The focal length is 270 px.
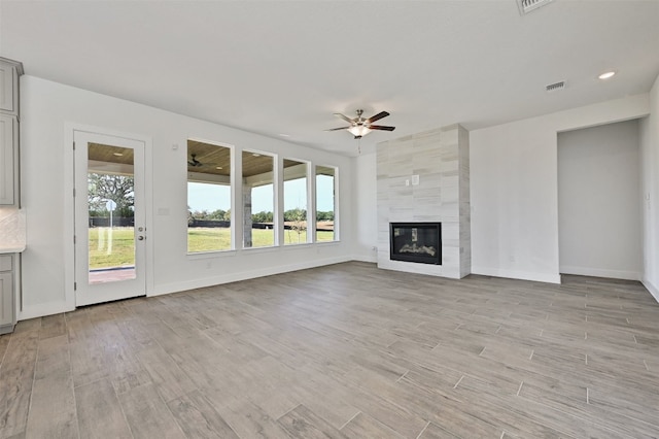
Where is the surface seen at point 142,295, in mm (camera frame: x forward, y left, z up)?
(4258, 2896, -1173)

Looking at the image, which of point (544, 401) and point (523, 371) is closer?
point (544, 401)

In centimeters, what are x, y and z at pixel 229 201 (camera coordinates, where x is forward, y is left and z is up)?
(545, 199, 36)

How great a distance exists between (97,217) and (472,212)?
6.62 meters

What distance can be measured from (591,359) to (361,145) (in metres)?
5.65

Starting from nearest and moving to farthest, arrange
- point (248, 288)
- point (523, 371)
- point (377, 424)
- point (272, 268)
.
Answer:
point (377, 424)
point (523, 371)
point (248, 288)
point (272, 268)

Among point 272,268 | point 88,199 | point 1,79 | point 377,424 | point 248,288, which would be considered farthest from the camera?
point 272,268

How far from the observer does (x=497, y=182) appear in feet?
18.1

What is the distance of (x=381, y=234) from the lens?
658 cm

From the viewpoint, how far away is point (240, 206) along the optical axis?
5488 mm

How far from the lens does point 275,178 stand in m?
6.18

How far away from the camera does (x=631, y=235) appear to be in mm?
5020

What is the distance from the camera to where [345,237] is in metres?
7.86

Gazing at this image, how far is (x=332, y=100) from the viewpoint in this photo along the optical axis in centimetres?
414

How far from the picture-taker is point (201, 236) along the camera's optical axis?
5031 millimetres

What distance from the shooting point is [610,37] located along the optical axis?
2764 millimetres

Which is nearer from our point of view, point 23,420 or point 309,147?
point 23,420

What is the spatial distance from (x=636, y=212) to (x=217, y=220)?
775cm

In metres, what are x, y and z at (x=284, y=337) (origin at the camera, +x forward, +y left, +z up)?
(2.76, 0.45, -1.19)

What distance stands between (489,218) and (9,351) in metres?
7.02

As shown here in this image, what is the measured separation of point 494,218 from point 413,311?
3.27 m

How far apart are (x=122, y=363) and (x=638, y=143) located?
8.12 meters

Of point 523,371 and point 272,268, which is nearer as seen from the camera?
point 523,371
